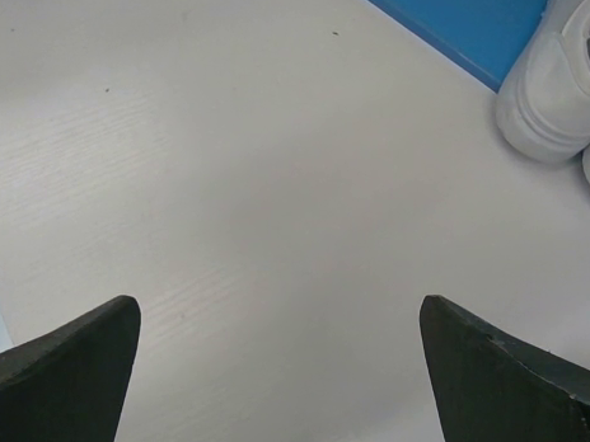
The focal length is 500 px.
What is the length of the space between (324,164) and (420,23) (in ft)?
0.44

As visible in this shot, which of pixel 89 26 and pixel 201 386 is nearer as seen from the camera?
pixel 201 386

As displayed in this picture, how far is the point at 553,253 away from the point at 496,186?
62 mm

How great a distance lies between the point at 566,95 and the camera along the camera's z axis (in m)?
0.30

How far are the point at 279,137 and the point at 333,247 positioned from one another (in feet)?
0.29

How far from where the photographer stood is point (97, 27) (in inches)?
14.60

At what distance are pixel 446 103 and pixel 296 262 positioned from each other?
16.6 cm

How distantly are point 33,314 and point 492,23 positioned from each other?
1.276 ft

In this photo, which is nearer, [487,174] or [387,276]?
[387,276]

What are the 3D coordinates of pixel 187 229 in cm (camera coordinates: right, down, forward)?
(-7.2, 0.6, 33.5)

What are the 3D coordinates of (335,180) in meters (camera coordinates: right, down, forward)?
(0.028, -0.028, 0.352)

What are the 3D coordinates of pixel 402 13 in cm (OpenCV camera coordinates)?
(8.2, -15.8, 38.5)

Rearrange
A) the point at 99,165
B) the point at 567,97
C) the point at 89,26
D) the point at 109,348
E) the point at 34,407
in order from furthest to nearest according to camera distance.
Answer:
the point at 89,26
the point at 99,165
the point at 567,97
the point at 109,348
the point at 34,407

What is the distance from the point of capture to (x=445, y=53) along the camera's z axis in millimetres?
385

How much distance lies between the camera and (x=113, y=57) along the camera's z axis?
36.5 cm

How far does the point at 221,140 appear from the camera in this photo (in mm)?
354

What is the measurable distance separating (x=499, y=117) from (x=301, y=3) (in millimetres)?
172

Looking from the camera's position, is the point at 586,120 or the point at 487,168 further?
the point at 487,168

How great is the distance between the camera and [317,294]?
0.33 metres

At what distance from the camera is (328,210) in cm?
34.6

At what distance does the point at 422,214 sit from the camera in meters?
0.35

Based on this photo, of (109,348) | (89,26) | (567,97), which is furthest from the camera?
(89,26)

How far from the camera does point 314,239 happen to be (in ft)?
1.11
